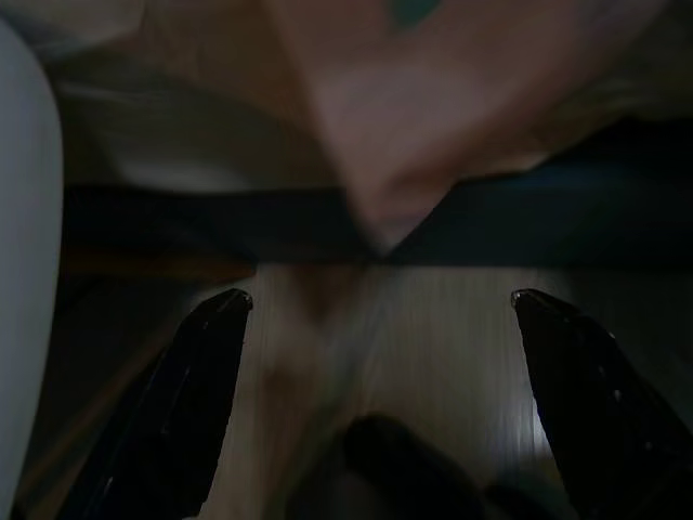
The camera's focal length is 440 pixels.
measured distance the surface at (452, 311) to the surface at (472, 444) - 14.0 centimetres
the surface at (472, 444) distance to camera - 44.4 centimetres
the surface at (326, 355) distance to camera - 50.6 centimetres
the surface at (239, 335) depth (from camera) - 10.4 centimetres
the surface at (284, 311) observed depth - 52.4 centimetres
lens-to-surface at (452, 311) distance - 49.7 centimetres
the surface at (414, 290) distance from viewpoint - 51.0 centimetres
